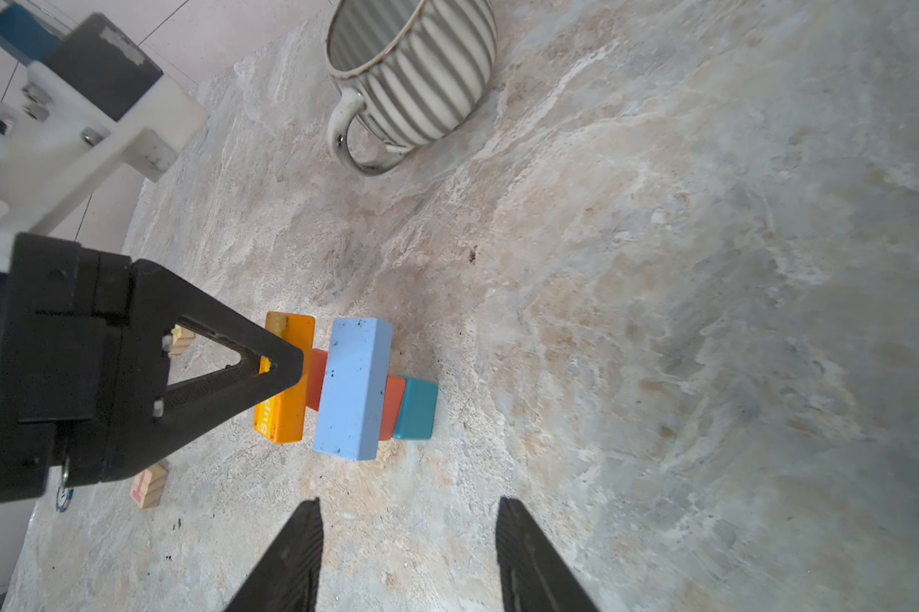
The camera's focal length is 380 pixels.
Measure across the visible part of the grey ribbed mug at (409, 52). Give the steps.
Physical size ~ 10.3 cm
Edge pixels: (325, 56), (495, 49)
Apparent size = sqrt((495 - 325)**2 + (56 - 49)**2) = 170 px
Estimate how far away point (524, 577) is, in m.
0.070
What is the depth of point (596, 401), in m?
0.174
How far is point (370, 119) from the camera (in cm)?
23.8
